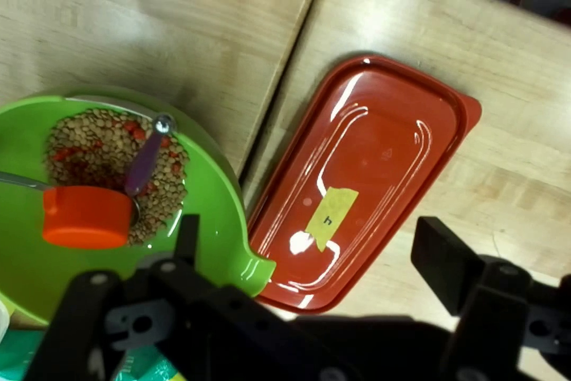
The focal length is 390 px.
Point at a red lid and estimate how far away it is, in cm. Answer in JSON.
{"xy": [374, 137], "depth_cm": 29.3}
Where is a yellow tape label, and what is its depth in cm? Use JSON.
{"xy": [335, 211], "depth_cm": 32.8}
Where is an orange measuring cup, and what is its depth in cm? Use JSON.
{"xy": [87, 217], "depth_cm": 27.7}
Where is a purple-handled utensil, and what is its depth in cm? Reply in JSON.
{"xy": [144, 163], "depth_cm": 25.1}
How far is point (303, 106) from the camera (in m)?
0.288
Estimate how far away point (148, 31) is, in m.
0.266
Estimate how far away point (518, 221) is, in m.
0.333
